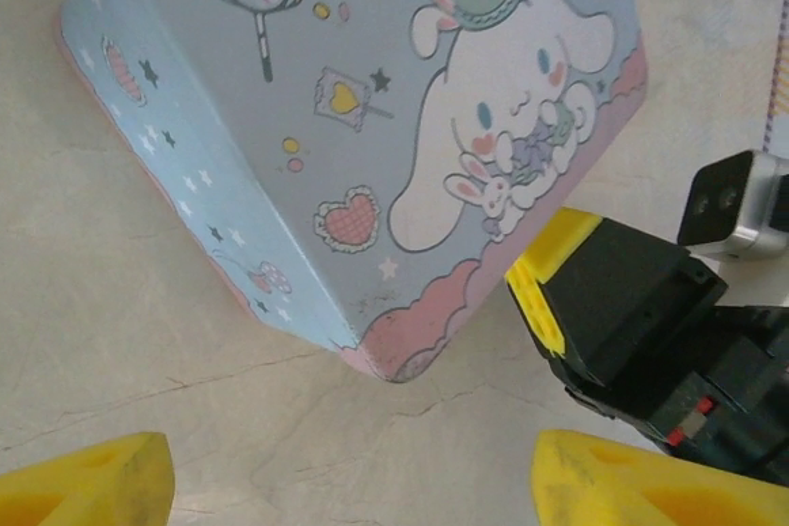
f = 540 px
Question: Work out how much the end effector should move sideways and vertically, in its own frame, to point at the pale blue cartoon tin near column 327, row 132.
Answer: left 5 mm and up 45 mm

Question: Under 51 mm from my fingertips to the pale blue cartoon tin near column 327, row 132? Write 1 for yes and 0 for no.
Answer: 0

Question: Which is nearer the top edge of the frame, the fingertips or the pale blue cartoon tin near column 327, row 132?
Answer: the pale blue cartoon tin near column 327, row 132

